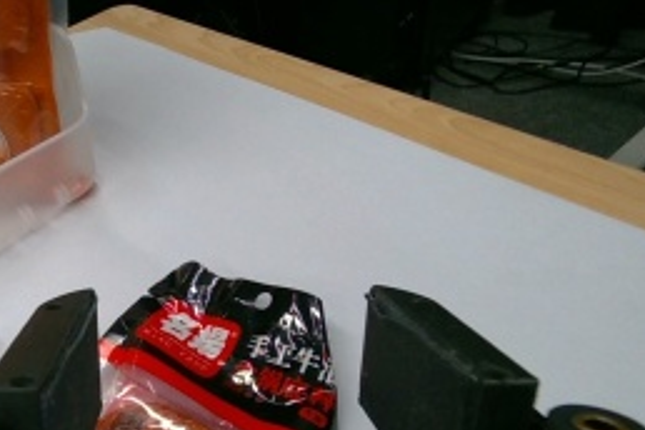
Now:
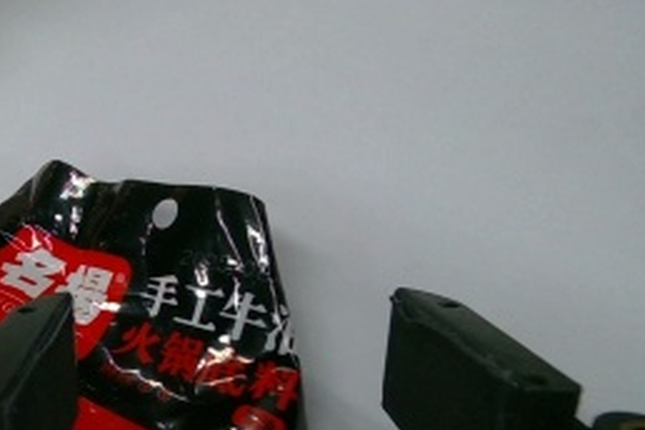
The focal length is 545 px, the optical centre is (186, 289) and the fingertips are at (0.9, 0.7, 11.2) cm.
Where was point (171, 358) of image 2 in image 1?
[264, 380]
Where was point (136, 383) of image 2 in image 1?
[244, 391]
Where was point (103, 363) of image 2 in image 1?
[226, 380]
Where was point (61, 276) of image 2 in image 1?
[196, 330]
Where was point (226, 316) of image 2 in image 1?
[297, 360]
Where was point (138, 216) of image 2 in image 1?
[245, 300]
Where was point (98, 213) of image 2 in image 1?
[220, 296]
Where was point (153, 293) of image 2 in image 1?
[254, 344]
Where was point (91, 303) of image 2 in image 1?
[215, 347]
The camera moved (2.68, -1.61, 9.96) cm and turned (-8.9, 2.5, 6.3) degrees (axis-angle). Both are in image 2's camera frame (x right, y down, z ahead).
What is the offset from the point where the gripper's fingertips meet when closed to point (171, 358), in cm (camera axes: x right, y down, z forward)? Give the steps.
Same point in image 1: (264, 380)
Lens distortion: small
With the camera's turn undone = (264, 380) rotated by (8.9, -2.5, -6.3) degrees = (244, 287)
Parallax in x = 244 - 171 = 73 px
Pixels from centre = 244 - 186 = 58 px
Depth = (focal length * move right - pixels from centre * move ahead) / parallax = (545 * 2.68 - 58 * 9.96) / 73 = (1460.6 - 577.68) / 73 = 882.92 / 73 = 12.1 cm
Right of the camera = (x - centre x) * depth / focal length = (171 - 186) * 12.1 / 545 = -0.3 cm
Down from the camera = (y - centre y) * depth / focal length = (358 - 289) * 12.1 / 545 = 1.5 cm
From the fingertips = (right, down, depth) - fingertips = (-0.3, 1.5, 12.1) - (0.9, 0.7, 11.2) = (-1.2, 0.8, 0.9) cm
Would the fingertips close on that exact spot? maybe
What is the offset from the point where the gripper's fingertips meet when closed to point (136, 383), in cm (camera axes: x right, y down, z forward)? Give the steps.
Same point in image 1: (244, 391)
Lens distortion: small
With the camera's turn undone = (244, 391) rotated by (8.9, -2.5, -6.3) degrees = (225, 300)
Parallax in x = 225 - 136 = 89 px
Pixels from centre = 225 - 186 = 39 px
Depth = (focal length * move right - pixels from centre * move ahead) / parallax = (545 * 2.68 - 39 * 9.96) / 89 = (1460.6 - 388.44) / 89 = 1072.16 / 89 = 12.0 cm
Right of the camera = (x - centre x) * depth / focal length = (136 - 186) * 12.0 / 545 = -1.1 cm
Down from the camera = (y - centre y) * depth / focal length = (383 - 289) * 12.0 / 545 = 2.1 cm
From the fingertips = (right, down, depth) - fingertips = (-1.1, 2.1, 12.0) - (0.9, 0.7, 11.2) = (-2.0, 1.4, 0.8) cm
Would the fingertips close on that exact spot? maybe
